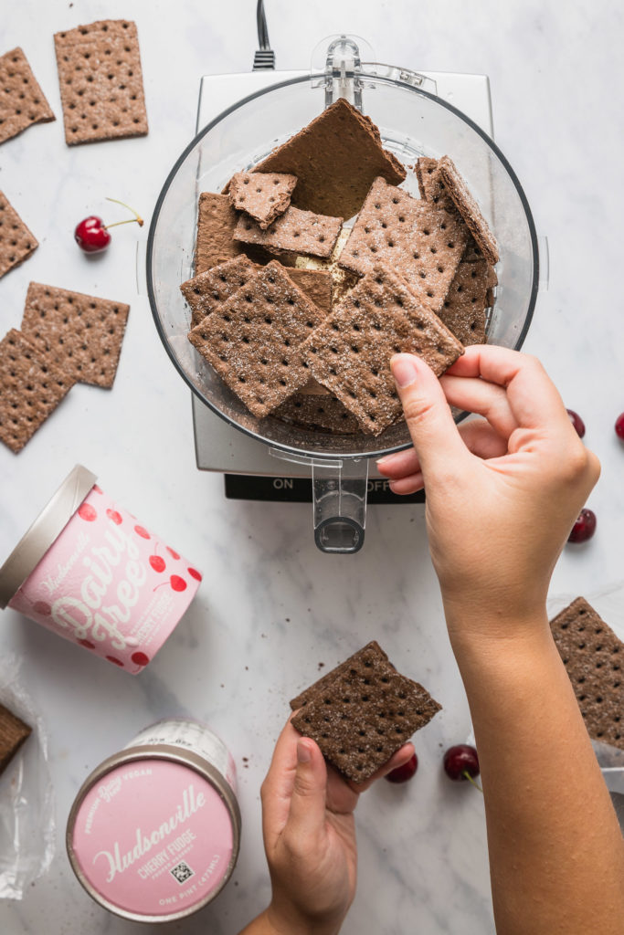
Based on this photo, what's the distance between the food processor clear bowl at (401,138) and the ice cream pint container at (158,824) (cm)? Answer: 39.6
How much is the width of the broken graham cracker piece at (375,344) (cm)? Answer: 6.2
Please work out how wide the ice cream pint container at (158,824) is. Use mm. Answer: 92
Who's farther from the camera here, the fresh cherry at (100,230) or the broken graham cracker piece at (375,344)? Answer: fresh cherry
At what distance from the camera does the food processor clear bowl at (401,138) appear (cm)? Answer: 60.2
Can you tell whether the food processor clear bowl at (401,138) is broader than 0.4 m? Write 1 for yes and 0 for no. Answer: 0
